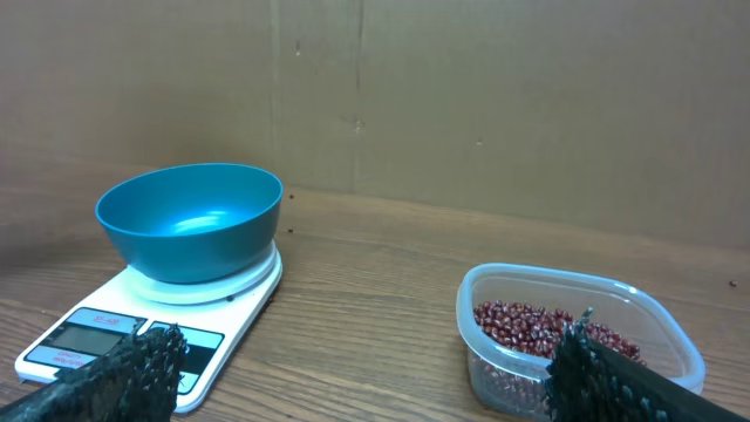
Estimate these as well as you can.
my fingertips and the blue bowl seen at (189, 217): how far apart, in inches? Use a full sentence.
From the fingertips, the distance to the blue bowl seen at (189, 217) comes to 15.8 in.
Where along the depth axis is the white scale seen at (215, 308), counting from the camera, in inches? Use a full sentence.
Along the camera's viewing axis, the white scale seen at (215, 308) is 13.3 in out.
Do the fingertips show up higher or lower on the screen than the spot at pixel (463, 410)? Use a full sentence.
In the image, the fingertips appear higher than the spot at pixel (463, 410).
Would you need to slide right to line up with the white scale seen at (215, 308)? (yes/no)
No.
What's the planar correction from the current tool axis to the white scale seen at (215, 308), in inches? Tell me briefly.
Shift 5.6 in to the left and 5.9 in down.
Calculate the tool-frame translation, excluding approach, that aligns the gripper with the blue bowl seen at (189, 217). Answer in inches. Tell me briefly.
It's 8.4 in to the left and 4.7 in down.
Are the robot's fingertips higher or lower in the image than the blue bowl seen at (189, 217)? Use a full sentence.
In the image, the robot's fingertips appear lower than the blue bowl seen at (189, 217).
